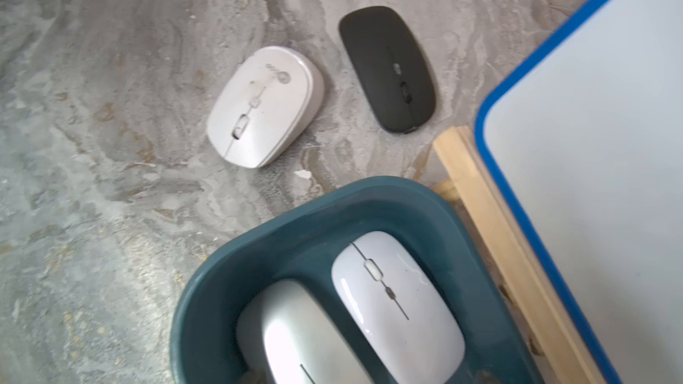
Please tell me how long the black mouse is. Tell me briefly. In real life, the black mouse is about 0.112 m long.
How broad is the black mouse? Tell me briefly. The real-world width of the black mouse is close to 0.056 m.
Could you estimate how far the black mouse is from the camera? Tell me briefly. The black mouse lies at roughly 0.239 m from the camera.
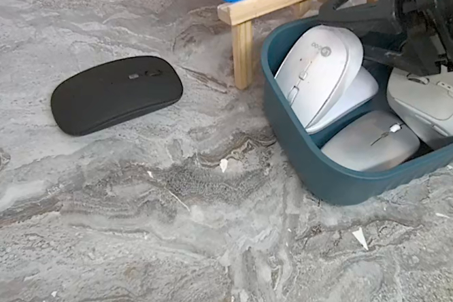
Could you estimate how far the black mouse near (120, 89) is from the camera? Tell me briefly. The black mouse near (120, 89) lies at roughly 0.390 m from the camera.
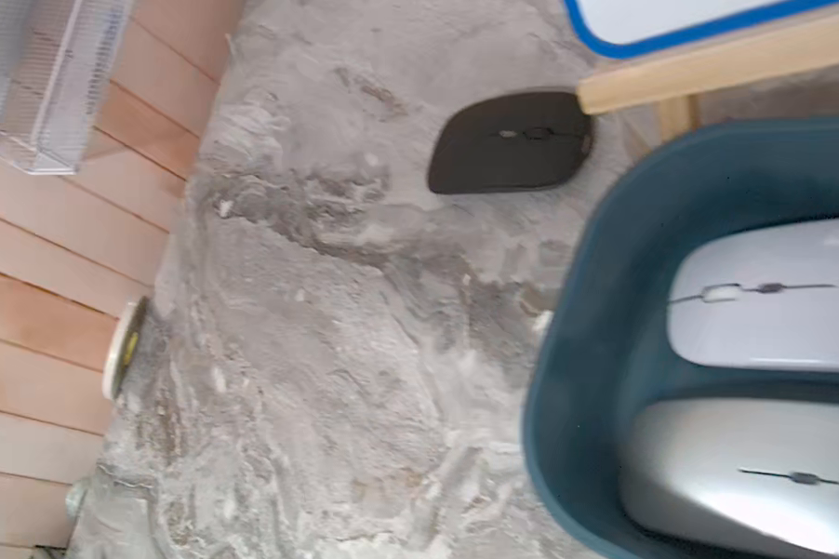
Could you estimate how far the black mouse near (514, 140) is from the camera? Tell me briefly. The black mouse near (514, 140) lies at roughly 0.376 m from the camera.
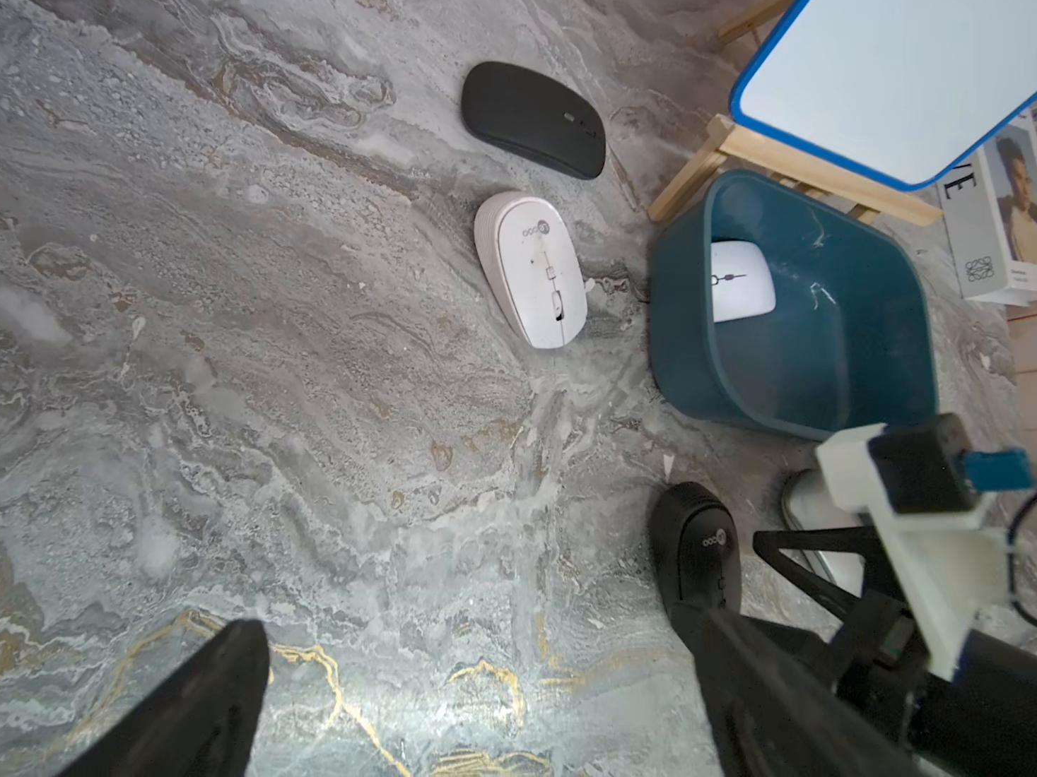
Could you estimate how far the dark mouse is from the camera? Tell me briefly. The dark mouse lies at roughly 0.313 m from the camera.
